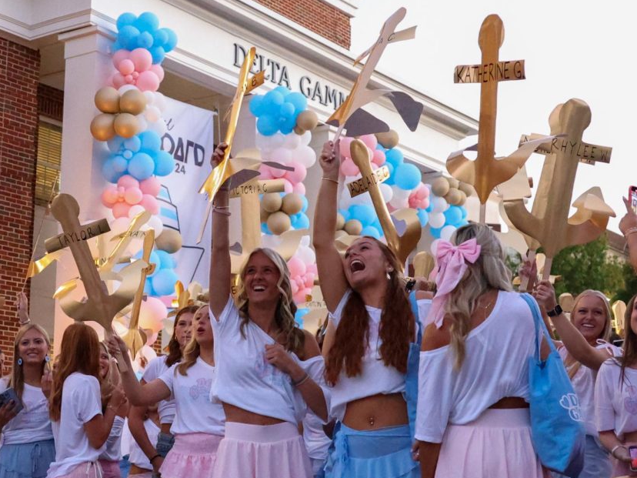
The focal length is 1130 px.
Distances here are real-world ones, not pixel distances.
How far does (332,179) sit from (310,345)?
912mm

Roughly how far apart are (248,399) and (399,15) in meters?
1.79

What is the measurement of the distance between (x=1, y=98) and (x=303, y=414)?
10.2m

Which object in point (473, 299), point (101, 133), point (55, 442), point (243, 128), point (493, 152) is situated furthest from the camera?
point (243, 128)

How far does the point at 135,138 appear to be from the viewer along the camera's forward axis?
43.1 feet

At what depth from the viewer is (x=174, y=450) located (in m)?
5.68

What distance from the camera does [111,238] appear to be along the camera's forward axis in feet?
28.4

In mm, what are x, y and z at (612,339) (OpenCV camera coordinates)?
(1910, 655, 7427)

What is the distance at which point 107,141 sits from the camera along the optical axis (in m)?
13.2

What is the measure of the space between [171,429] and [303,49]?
37.9 feet

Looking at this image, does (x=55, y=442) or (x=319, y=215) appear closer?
(x=319, y=215)

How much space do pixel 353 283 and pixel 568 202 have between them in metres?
1.12

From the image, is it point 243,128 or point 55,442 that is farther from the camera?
point 243,128

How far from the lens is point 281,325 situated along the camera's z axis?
5138 millimetres

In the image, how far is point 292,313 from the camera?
205 inches

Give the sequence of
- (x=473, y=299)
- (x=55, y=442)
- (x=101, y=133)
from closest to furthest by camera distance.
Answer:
(x=473, y=299)
(x=55, y=442)
(x=101, y=133)

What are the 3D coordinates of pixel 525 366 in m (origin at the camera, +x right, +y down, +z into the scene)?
(0.72, 0.45, 3.98)

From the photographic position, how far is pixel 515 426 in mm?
3952

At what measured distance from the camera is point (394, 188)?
16.2 m

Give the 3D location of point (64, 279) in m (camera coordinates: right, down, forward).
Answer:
(-3.05, 0.48, 13.37)

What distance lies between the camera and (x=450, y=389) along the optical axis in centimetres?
395

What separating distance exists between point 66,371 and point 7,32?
9103mm

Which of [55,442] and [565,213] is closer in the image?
[565,213]
